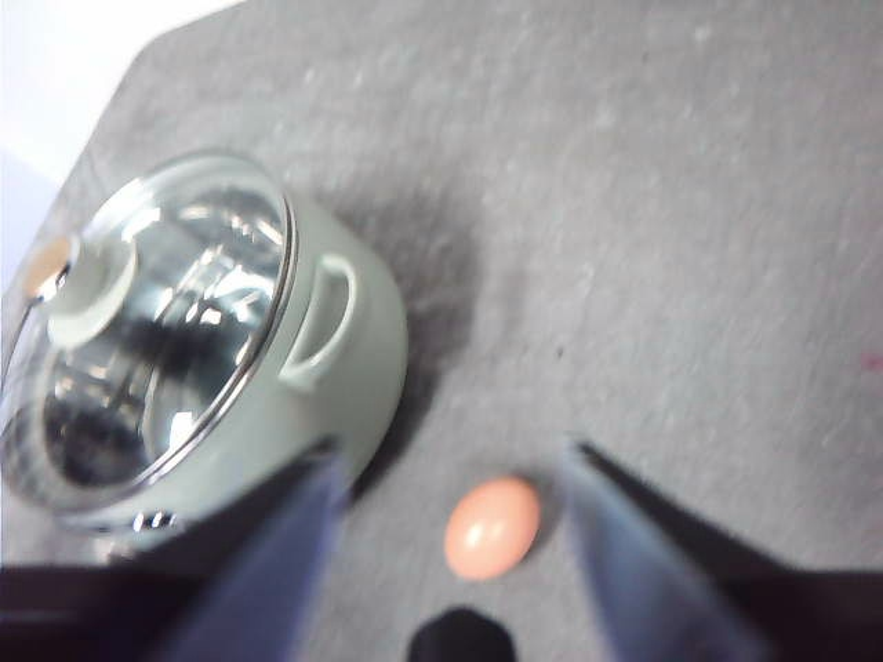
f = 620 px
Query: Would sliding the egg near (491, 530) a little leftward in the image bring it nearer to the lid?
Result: Yes
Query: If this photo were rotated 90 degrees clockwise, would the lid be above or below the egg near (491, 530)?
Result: Above
